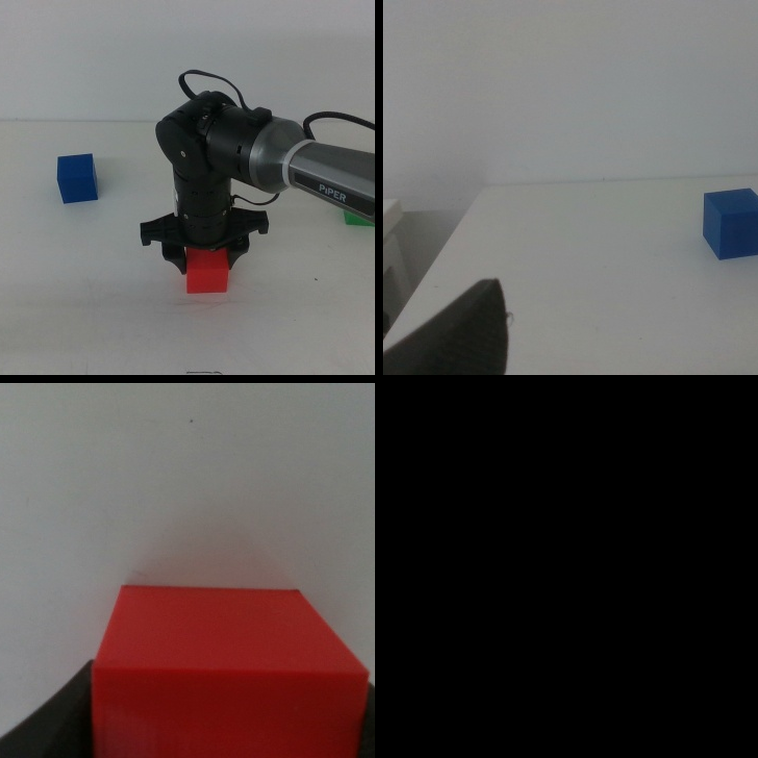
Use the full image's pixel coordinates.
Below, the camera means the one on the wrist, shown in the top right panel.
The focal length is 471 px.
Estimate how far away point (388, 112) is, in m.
0.605
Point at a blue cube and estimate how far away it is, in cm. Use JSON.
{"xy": [736, 223], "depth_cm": 44.8}
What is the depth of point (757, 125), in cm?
62.1
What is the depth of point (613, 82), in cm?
59.4
